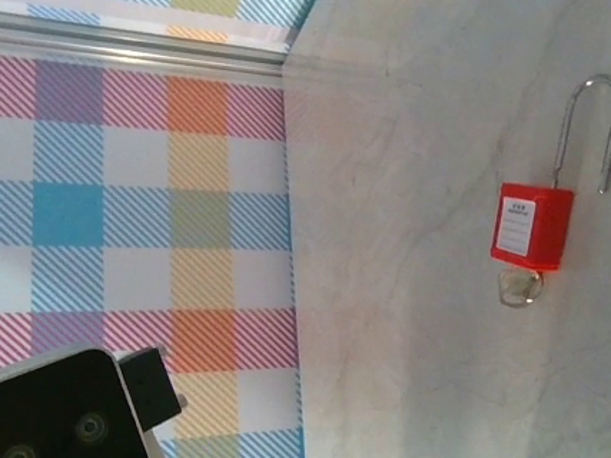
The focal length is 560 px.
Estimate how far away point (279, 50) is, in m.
0.853
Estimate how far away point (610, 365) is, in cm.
28.2
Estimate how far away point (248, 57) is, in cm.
84.5
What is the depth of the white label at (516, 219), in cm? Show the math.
Physical size ≈ 3.1 cm
Edge pixels: (511, 252), (520, 198)
Apparent size = √((520 − 511)² + (252 − 198)²) = 55 px
Distance = focal length × physical size / apparent size = 560 × 3.1 / 55 = 31.6 cm
